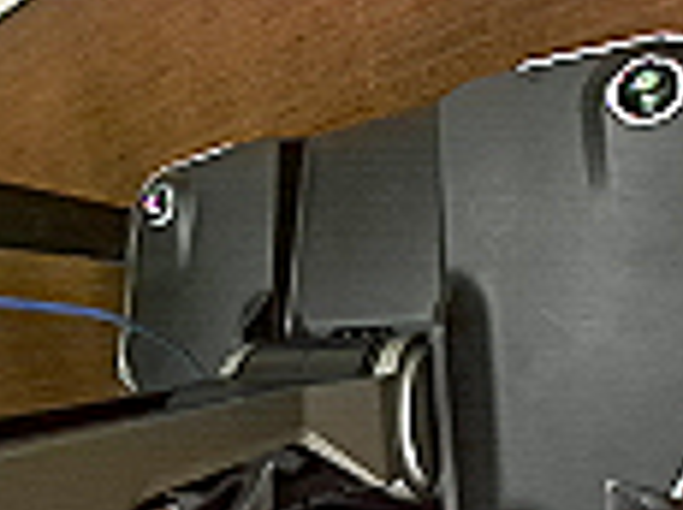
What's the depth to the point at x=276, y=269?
57.8 cm
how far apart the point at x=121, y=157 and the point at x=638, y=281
91.1 cm
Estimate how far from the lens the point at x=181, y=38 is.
96.6 cm
